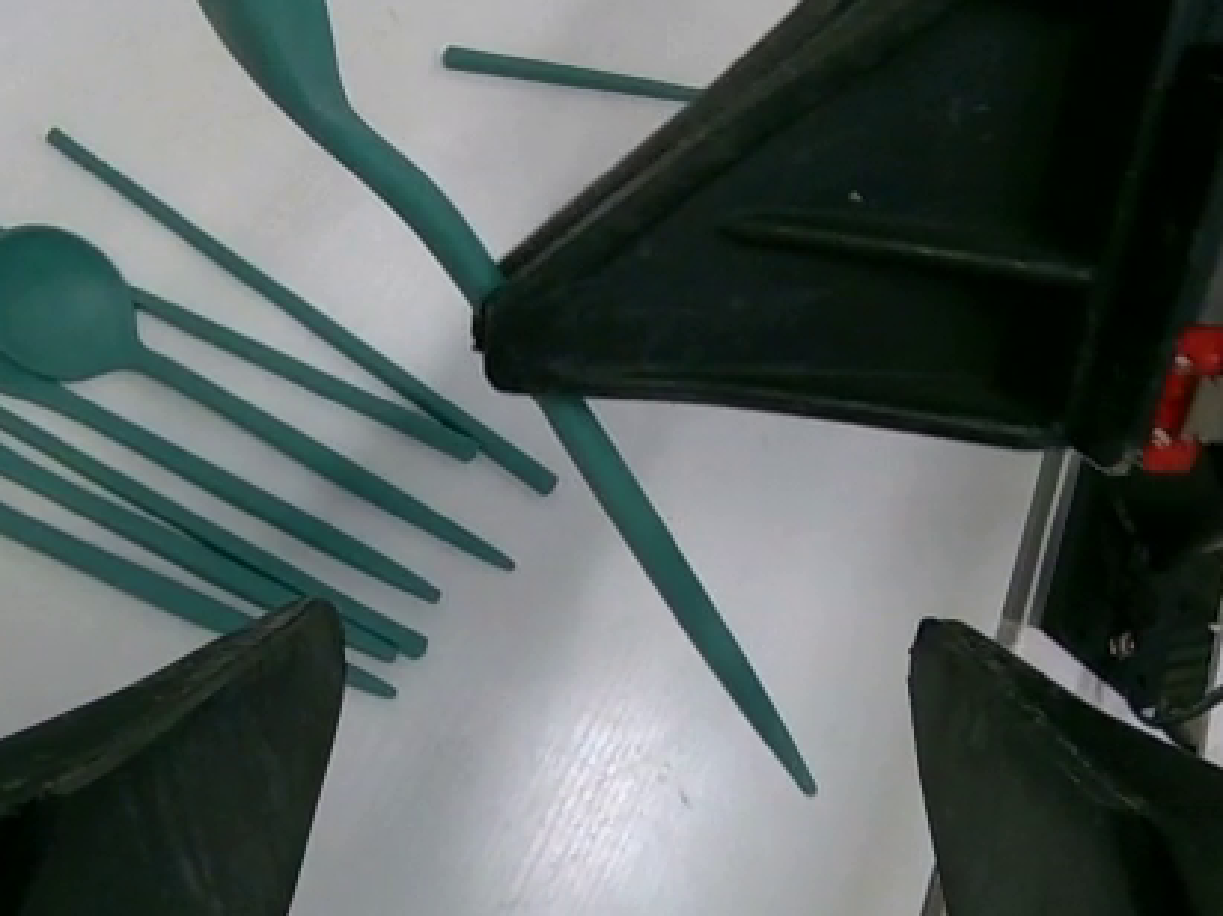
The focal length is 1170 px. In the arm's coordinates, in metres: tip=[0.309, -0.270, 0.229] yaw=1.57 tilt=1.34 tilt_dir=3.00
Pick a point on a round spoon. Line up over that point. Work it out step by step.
Round spoon: at (55, 307)
Going straight down, the gripper lands at: (245, 832)
Offset right in the picture: about -0.076 m
Offset up in the picture: about 0.135 m
Picture right, in the arm's axes = (cos(yaw), sin(yaw)) = (cos(1.57), sin(1.57)) = (0.001, 1.000)
Picture up, in the arm's axes = (-sin(yaw), cos(yaw)) = (-1.000, 0.001)
Move = offset right * picture right + offset up * picture up = -0.076 * (0.001, 1.000) + 0.135 * (-1.000, 0.001) = (-0.135, -0.076) m
New position = tip + move = (0.309, -0.270) + (-0.135, -0.076) = (0.174, -0.346) m
Distance to move = sqrt((-0.135)^2 + (-0.076)^2) = 0.155 m
Lined up before moving (within 0.02 m)? 0.155 >= 0.02, so no
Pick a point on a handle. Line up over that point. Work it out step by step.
Handle: at (162, 367)
Going straight down, the gripper lands at: (245, 832)
Offset right in the picture: about -0.045 m
Offset up in the picture: about 0.128 m
Picture right, in the arm's axes = (cos(yaw), sin(yaw)) = (cos(1.57), sin(1.57)) = (0.001, 1.000)
Picture up, in the arm's axes = (-sin(yaw), cos(yaw)) = (-1.000, 0.001)
Move = offset right * picture right + offset up * picture up = -0.045 * (0.001, 1.000) + 0.128 * (-1.000, 0.001) = (-0.128, -0.045) m
New position = tip + move = (0.309, -0.270) + (-0.128, -0.045) = (0.181, -0.315) m
Distance to move = sqrt((-0.128)^2 + (-0.045)^2) = 0.136 m
Lined up before moving (within 0.02 m)? 0.136 >= 0.02, so no
